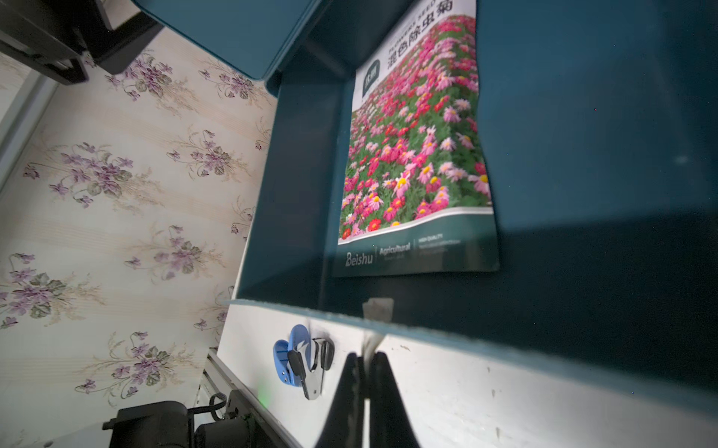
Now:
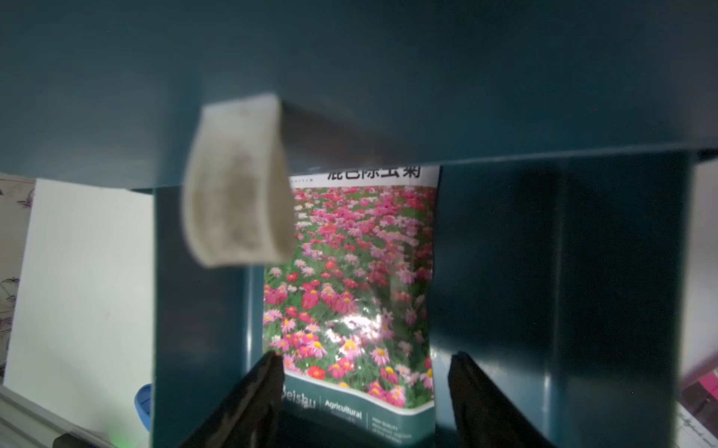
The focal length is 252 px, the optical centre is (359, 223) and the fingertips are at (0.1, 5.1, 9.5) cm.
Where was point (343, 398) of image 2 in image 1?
[395, 238]
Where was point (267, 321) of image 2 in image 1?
[345, 205]
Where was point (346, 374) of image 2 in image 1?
[397, 212]
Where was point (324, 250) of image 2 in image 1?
[384, 122]
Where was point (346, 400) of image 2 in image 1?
[398, 237]
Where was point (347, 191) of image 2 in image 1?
[400, 65]
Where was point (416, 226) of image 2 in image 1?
[451, 42]
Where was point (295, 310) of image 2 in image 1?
[362, 182]
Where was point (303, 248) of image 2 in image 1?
[370, 132]
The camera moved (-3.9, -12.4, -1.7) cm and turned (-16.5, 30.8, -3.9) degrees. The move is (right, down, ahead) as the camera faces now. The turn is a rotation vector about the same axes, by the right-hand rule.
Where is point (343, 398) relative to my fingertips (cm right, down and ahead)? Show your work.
In image 1: (395, 238)
Lens distortion: small
Without the rotation = (395, 238) rotated by (16.5, -30.8, 3.9) degrees = (253, 158)
Parallax in y = 158 - 398 = -240 px
Pixels from centre = 158 - 223 = -65 px
Depth = (focal length × move down - pixels from centre × move ahead) / parallax = (252 × (-12.4) - (-65) × (-1.7)) / (-240) = (-3124.8 - 110.5) / (-240) = -3235.3 / (-240) = 13.5 cm
Right of the camera ≈ -0.8 cm
Down from the camera ≈ 8.8 cm
From the fingertips = (right, down, depth) - fingertips = (-0.8, 8.8, 13.5) - (0.1, 5.1, 9.5) = (-0.9, 3.7, 4.0) cm
Would the fingertips close on that exact spot? no
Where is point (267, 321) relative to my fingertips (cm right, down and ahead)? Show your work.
In image 1: (345, 205)
Lens distortion: small
Without the rotation = (345, 205) rotated by (16.5, -30.8, 3.9) degrees = (185, 107)
Parallax in y = 107 - 321 = -214 px
Pixels from centre = 107 - 223 = -116 px
Depth = (focal length × move down - pixels from centre × move ahead) / parallax = (252 × (-12.4) - (-116) × (-1.7)) / (-214) = (-3124.8 - 197.2) / (-214) = -3322 / (-214) = 15.5 cm
Right of the camera ≈ -5.6 cm
Down from the camera ≈ 5.7 cm
From the fingertips = (right, down, depth) - fingertips = (-5.6, 5.7, 15.5) - (0.1, 5.1, 9.5) = (-5.7, 0.6, 6.0) cm
Would the fingertips close on that exact spot? no
